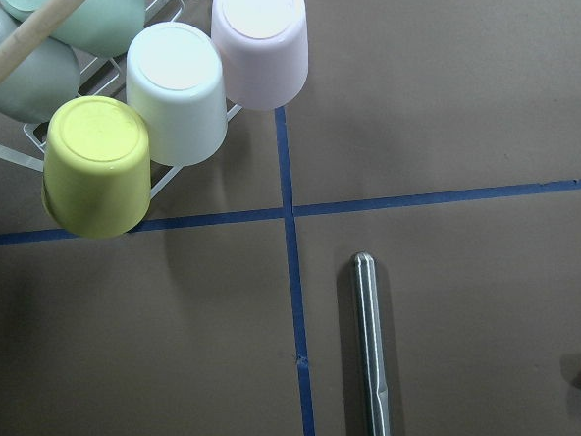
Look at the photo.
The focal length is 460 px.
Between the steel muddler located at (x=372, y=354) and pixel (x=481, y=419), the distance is 11.4 cm.
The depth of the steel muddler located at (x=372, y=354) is 38.9 cm.
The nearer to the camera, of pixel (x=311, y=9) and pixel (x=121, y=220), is pixel (x=121, y=220).
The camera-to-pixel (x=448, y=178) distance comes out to 41.9 cm.
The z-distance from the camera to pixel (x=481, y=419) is 39.7 cm.
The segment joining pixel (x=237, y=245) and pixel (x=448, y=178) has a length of 20.3 cm.
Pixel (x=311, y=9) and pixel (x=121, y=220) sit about 27.2 cm from each other.
